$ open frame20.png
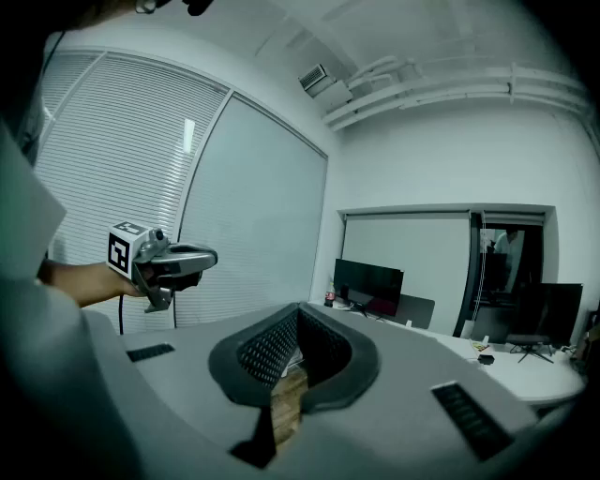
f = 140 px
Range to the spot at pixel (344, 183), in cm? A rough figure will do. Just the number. 167
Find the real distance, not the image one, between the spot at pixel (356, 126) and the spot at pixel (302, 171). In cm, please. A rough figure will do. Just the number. 129
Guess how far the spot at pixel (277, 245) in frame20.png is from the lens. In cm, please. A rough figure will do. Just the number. 113
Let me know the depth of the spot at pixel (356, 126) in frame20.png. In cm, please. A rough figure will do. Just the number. 168
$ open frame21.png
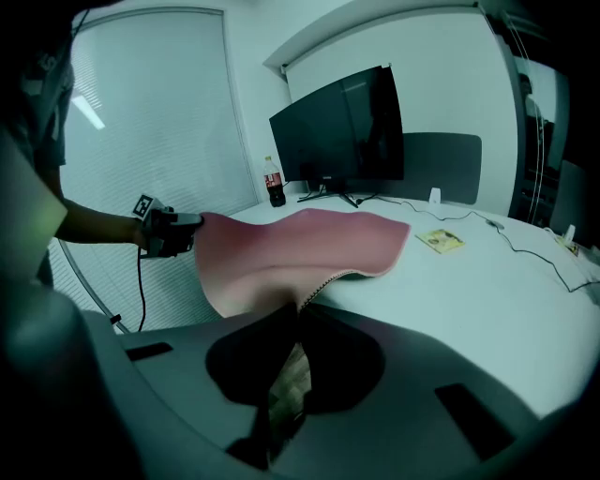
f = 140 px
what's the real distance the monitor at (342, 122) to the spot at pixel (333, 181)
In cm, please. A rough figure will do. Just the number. 31
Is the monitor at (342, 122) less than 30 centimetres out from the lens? Nope.
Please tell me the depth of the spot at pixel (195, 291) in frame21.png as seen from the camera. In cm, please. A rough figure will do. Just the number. 68
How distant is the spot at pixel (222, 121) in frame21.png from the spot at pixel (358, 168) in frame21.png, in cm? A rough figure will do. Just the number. 79
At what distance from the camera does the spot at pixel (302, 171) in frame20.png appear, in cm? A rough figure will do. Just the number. 131
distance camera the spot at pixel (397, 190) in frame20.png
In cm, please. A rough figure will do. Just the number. 118
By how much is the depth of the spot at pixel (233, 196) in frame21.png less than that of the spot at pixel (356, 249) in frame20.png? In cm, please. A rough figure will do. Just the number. 79
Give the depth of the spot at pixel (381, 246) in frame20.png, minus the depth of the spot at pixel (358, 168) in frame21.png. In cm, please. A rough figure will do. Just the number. 89
